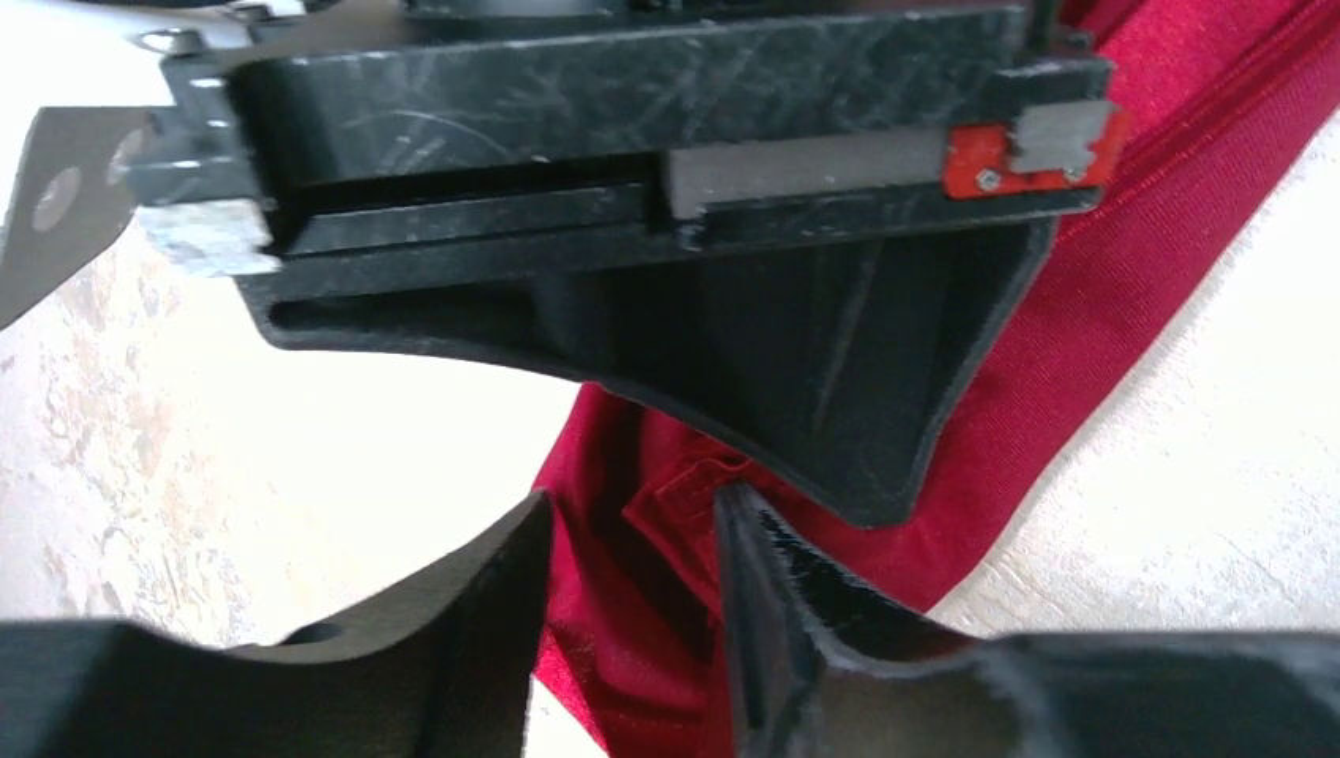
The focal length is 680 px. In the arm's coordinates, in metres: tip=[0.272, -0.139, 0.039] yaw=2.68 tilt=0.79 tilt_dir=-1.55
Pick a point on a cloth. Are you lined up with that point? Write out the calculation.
Cloth: at (1225, 86)
Spot straight below the gripper: (662, 489)
Error right in the image ≈ 0.101 m
Error up in the image ≈ 0.083 m
Image right, in the arm's axes = (cos(yaw), sin(yaw)) = (cos(2.68), sin(2.68)) = (-0.895, 0.445)
Image up, in the arm's axes = (-sin(yaw), cos(yaw)) = (-0.445, -0.895)
Move = error right · image right + error up · image up = 0.101 · (-0.895, 0.445) + 0.083 · (-0.445, -0.895) = (-0.127, -0.029) m
Target = tip + move = (0.272, -0.139) + (-0.127, -0.029) = (0.145, -0.168) m
Length of the move = √((-0.127)² + (-0.029)²) = 0.130 m
Lined up (within 0.02 m)? 0.130 ≥ 0.02, so no
